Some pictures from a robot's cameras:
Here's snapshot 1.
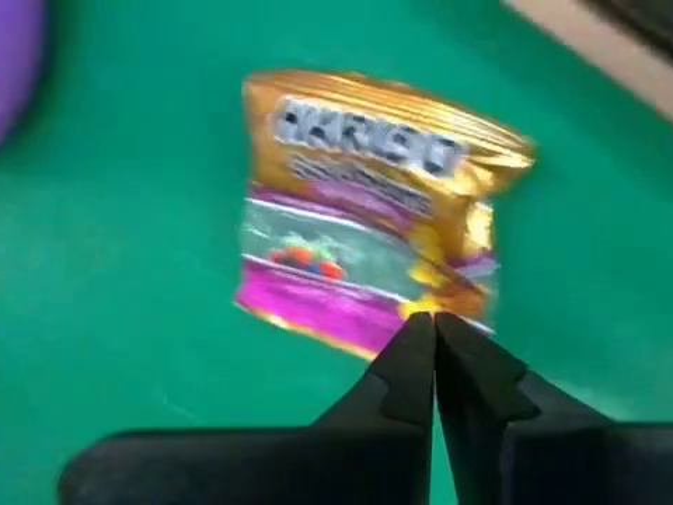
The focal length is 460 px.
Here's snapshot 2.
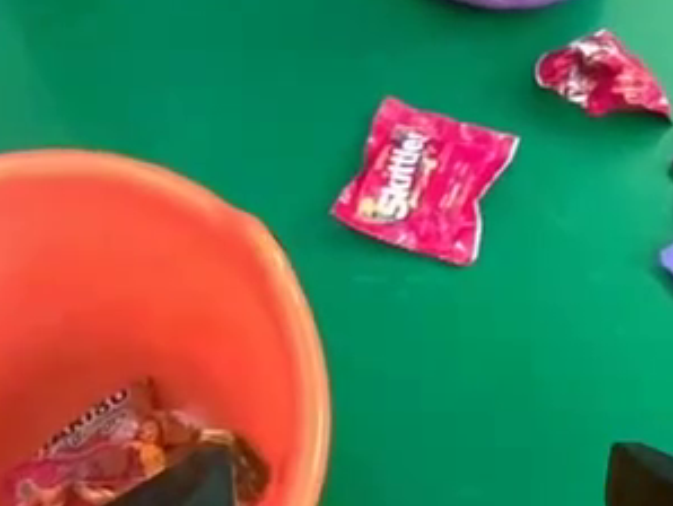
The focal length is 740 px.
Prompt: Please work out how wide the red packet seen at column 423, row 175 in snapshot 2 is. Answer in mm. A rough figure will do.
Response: 63

